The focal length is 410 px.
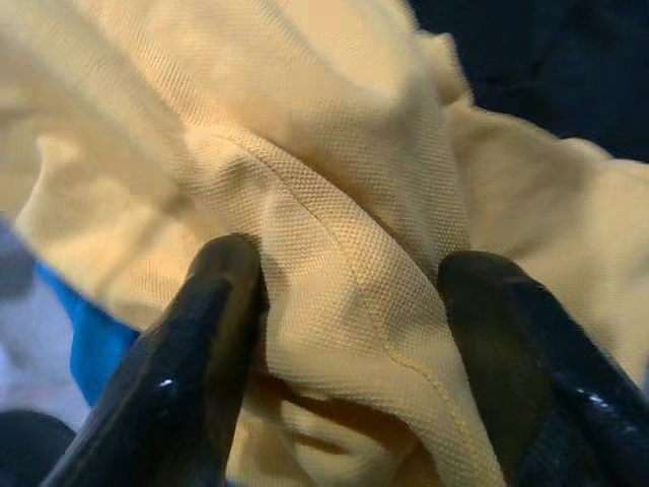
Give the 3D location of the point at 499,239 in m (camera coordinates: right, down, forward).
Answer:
(0.049, -0.002, 0.115)

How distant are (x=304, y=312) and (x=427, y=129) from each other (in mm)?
49

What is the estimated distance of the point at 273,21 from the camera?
3.68 inches

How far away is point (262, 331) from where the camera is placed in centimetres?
8.0

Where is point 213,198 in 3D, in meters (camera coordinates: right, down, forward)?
(-0.026, -0.011, 0.092)

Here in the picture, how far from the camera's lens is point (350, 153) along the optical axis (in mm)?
85

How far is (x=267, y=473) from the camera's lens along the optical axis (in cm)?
8.7

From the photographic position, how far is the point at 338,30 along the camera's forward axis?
0.310 feet

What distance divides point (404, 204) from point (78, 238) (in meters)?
0.091

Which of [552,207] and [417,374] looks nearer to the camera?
[417,374]

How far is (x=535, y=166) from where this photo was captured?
4.68 inches

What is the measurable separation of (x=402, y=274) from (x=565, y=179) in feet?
0.240

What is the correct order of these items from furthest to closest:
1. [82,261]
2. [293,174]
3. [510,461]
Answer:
[82,261]
[293,174]
[510,461]

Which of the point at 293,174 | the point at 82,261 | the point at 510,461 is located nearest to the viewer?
the point at 510,461

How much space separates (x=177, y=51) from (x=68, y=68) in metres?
0.027

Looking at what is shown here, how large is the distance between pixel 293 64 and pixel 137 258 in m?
0.064

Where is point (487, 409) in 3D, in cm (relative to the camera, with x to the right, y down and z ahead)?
(2.8, 2.9, 7.2)

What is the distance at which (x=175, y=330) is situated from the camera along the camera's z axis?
2.44 inches

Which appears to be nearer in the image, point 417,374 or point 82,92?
point 417,374

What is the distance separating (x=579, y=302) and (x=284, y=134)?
0.089 meters

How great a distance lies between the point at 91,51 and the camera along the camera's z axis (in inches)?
3.80

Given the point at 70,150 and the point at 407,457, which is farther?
the point at 70,150

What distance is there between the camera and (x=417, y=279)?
3.27 inches
